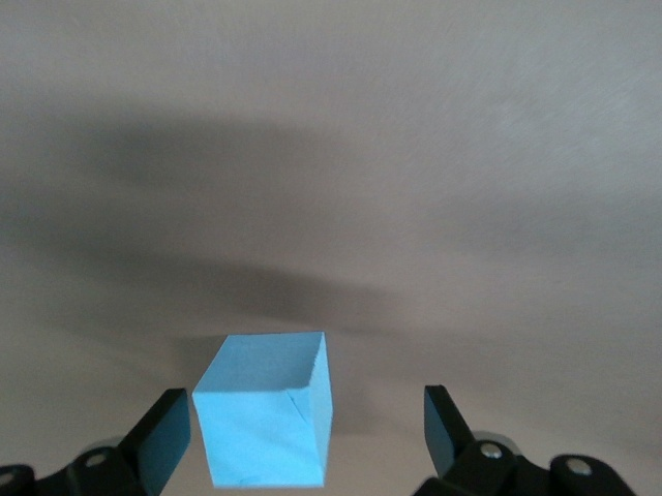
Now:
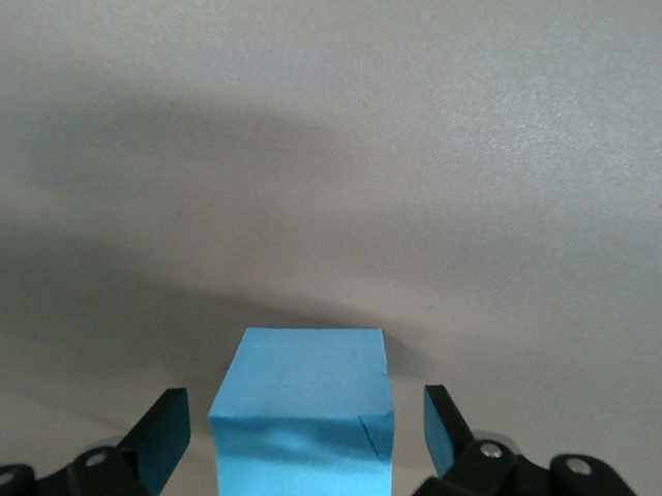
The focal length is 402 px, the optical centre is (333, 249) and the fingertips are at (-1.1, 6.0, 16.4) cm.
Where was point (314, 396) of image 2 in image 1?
[261, 380]
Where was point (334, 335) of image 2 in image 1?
[289, 337]
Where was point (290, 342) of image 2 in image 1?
[255, 344]
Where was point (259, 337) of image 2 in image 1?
[235, 341]
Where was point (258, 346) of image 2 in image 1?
[233, 348]
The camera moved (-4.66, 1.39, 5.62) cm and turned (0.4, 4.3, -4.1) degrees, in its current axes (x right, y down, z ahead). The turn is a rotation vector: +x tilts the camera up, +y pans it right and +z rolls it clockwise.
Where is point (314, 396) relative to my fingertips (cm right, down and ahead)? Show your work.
Same point in image 1: (261, 380)
Lens distortion: small
Corrected for the turn = (261, 380) rotated by (-0.4, -4.3, 4.1) degrees = (220, 379)
Parallax in x = 220 − 314 = -94 px
Pixels from centre = 220 − 333 = -113 px
Depth = (focal length × move right − pixels from centre × move ahead) ÷ parallax = (402 × (-4.66) − (-113) × 5.62) ÷ (-94) = (-1873.32 − (-635.06)) ÷ (-94) = -1238.26 ÷ (-94) = 13.2 cm
Right of the camera = (x − centre x) × depth ÷ focal length = (314 − 333) × 13.2 ÷ 402 = -0.6 cm
Down from the camera = (y − centre y) × depth ÷ focal length = (396 − 249) × 13.2 ÷ 402 = 4.8 cm
Offset = (right, down, depth) − fingertips = (-0.6, 4.8, 13.2) − (-1.1, 6.0, 16.4) = (0.5, -1.2, -3.2) cm
Between the fingers? maybe
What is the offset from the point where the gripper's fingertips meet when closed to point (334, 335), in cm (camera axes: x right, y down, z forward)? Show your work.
Same point in image 1: (289, 337)
Lens distortion: small
Corrected for the turn = (289, 337) rotated by (-0.4, -4.3, 4.1) degrees = (252, 336)
Parallax in x = 252 − 334 = -82 px
Pixels from centre = 252 − 333 = -81 px
Depth = (focal length × move right − pixels from centre × move ahead) ÷ parallax = (402 × (-4.66) − (-81) × 5.62) ÷ (-82) = (-1873.32 − (-455.22)) ÷ (-82) = -1418.1 ÷ (-82) = 17.3 cm
Right of the camera = (x − centre x) × depth ÷ focal length = (334 − 333) × 17.3 ÷ 402 = 0.0 cm
Down from the camera = (y − centre y) × depth ÷ focal length = (335 − 249) × 17.3 ÷ 402 = 3.7 cm
Offset = (right, down, depth) − fingertips = (0.0, 3.7, 17.3) − (-1.1, 6.0, 16.4) = (1.1, -2.3, 0.9) cm
Between the fingers? no
